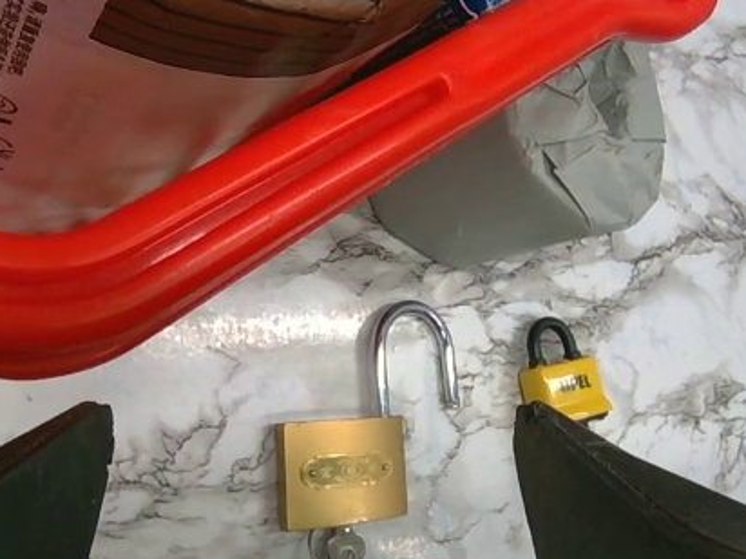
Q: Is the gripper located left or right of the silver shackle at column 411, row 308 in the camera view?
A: left
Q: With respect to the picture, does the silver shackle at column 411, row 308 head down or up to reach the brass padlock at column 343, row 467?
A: down
